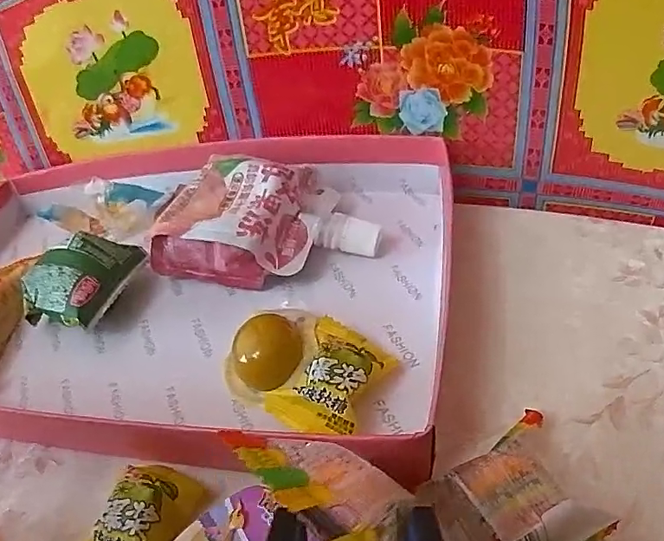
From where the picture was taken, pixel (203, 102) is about 10.6 in away.
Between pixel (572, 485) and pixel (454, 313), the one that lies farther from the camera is pixel (454, 313).
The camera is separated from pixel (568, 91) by 8.9 in.
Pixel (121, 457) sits 6.8 in from the camera.
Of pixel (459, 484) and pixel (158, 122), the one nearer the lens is pixel (459, 484).
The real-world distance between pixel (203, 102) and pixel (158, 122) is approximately 1.2 in.
